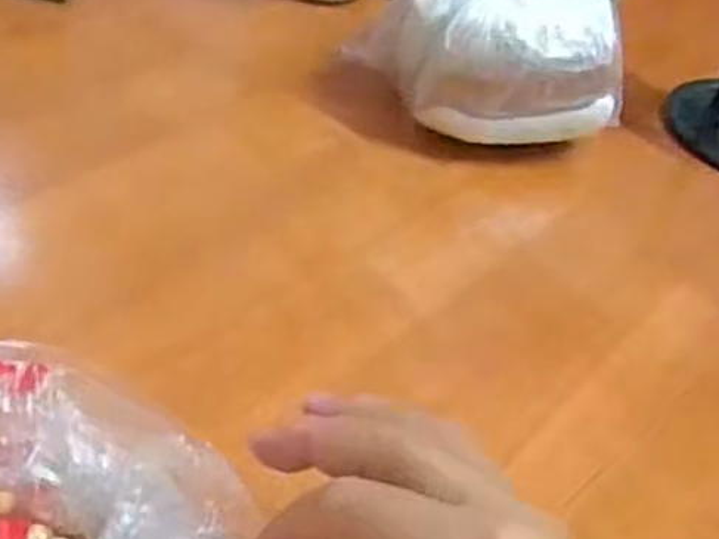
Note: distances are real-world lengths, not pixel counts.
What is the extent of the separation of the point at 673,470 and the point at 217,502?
216 mm

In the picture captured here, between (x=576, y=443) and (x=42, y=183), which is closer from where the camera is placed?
(x=576, y=443)

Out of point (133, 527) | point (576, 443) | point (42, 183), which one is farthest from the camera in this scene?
point (42, 183)

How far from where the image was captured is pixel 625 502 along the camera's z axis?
442 millimetres

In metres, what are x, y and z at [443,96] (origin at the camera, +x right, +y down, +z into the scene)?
(0.045, -0.095, 0.561)

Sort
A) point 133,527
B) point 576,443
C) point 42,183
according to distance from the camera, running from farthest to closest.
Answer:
point 42,183 > point 576,443 > point 133,527

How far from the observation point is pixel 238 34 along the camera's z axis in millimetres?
664

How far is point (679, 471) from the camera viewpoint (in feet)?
1.51

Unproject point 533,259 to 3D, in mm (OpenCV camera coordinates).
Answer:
(87, -6, 531)

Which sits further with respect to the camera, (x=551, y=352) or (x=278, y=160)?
(x=278, y=160)

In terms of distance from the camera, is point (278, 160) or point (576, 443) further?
point (278, 160)

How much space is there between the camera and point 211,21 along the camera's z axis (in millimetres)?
675

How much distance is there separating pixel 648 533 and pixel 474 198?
0.20 meters

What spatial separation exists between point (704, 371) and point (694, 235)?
9.0 centimetres

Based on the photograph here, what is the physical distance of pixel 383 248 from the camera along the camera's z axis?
52.3cm

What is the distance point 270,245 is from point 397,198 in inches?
3.00

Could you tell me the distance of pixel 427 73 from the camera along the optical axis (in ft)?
1.84

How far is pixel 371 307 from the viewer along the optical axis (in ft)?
1.63

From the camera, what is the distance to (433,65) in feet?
1.82

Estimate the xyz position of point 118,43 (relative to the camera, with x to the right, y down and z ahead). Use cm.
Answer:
(-15.7, -14.7, 64.3)

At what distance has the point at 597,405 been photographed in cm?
47.5

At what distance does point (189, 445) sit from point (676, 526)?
0.21m

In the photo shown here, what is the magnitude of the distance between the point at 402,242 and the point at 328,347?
8.2 centimetres
